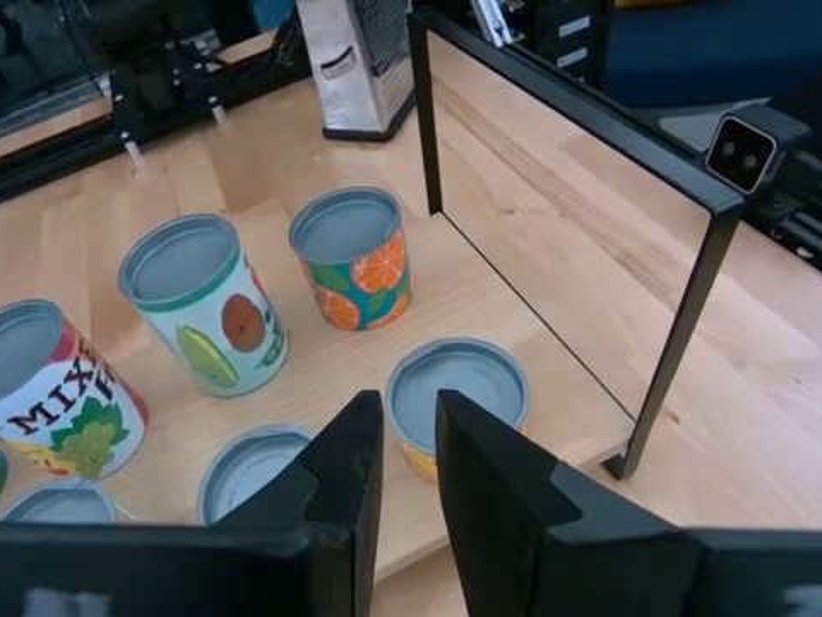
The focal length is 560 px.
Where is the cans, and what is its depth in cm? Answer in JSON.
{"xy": [204, 307], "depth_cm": 26.8}
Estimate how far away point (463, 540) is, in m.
0.086
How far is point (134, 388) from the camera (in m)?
0.343
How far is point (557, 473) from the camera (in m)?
0.071
